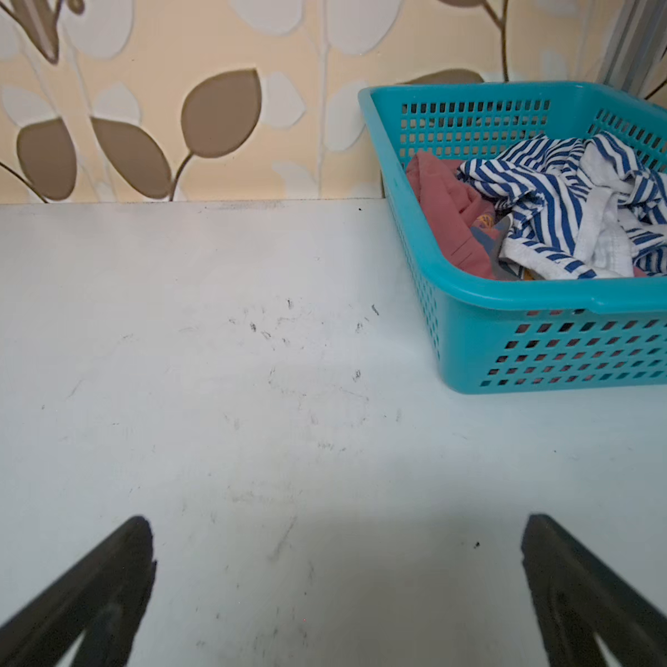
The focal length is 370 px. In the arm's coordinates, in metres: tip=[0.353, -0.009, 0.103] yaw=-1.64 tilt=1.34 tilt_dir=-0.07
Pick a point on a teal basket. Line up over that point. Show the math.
Teal basket: pixel (544, 334)
Going straight down, the gripper lands at: (330, 639)
Error right in the image ≈ 0.106 m
Error up in the image ≈ 0.099 m
Image right, in the arm's axes = (cos(yaw), sin(yaw)) = (cos(-1.64), sin(-1.64)) = (-0.069, -0.998)
Image up, in the arm's axes = (-sin(yaw), cos(yaw)) = (0.998, -0.069)
Move = error right × image right + error up × image up = 0.106 × (-0.069, -0.998) + 0.099 × (0.998, -0.069) = (0.091, -0.113) m
Target = tip + move = (0.353, -0.009) + (0.091, -0.113) = (0.444, -0.122) m
Distance to move = √(0.091² + (-0.113)²) = 0.145 m
Lined up before moving (within 0.02 m)? 0.145 ≥ 0.02, so no
